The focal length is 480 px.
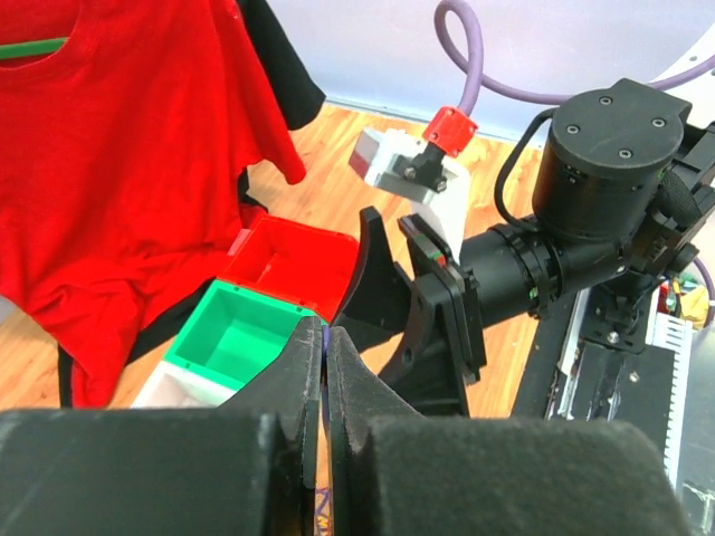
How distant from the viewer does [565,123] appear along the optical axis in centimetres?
24.2

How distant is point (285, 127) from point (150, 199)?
20.6cm

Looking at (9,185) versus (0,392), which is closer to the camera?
(9,185)

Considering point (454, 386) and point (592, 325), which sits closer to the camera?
point (454, 386)

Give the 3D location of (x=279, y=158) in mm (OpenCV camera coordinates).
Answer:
(-108, -152, 662)

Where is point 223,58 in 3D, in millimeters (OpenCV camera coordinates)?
(-153, -239, 542)

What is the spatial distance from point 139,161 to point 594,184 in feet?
1.776

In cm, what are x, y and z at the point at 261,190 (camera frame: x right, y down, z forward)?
(-16.2, -13.1, 80.7)

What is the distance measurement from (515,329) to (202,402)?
1.322 ft

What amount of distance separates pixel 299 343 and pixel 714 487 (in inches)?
22.54

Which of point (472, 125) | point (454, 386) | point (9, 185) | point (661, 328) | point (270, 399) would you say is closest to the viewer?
point (270, 399)

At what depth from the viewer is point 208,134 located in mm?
588

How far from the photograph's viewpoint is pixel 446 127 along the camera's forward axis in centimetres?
23.7

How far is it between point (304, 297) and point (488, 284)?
42.1 centimetres

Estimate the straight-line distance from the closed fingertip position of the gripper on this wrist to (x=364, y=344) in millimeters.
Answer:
211

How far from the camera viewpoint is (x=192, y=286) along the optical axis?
26.71 inches

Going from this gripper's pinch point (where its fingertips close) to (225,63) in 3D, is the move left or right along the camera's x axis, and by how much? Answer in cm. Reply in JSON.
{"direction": "left", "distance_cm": 14.2}

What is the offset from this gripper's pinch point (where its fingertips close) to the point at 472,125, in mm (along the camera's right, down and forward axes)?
(65, -89, 88)

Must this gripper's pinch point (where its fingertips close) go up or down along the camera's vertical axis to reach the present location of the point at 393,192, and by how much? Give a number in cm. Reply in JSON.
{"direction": "up", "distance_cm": 5.9}

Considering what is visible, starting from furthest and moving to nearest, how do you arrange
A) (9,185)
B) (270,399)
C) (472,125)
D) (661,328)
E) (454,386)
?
(661,328) > (9,185) > (454,386) > (472,125) > (270,399)

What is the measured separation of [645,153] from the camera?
22.9 cm

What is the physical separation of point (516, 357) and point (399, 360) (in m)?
0.384

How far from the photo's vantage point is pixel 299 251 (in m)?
0.684

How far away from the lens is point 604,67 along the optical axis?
29.84 inches

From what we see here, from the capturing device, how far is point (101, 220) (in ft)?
2.073

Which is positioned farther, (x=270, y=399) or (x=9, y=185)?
(x=9, y=185)

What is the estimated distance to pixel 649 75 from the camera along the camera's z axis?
742mm
